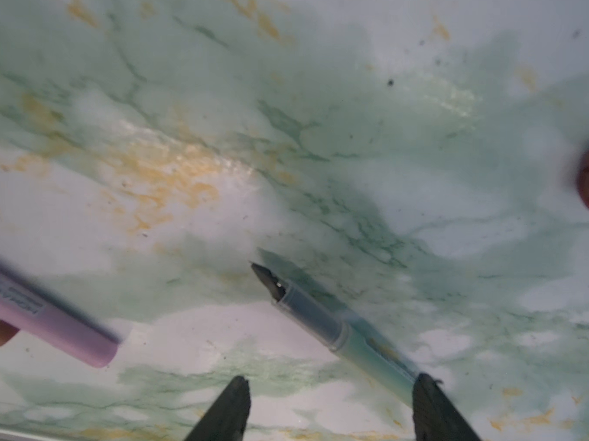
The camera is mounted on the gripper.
the pale green pen near 340,328 distance to camera (cm): 10.4
est. distance the spot at 232,116 to the pale green pen near 340,328 (cm): 7.5
the spot at 116,381 distance from lens (cm): 14.9
camera range to the spot at 131,273 (cm): 11.1
nearer item, the spot at 359,325 vs the spot at 485,121: spot at 485,121
camera depth of the spot at 232,116 (cm): 7.8
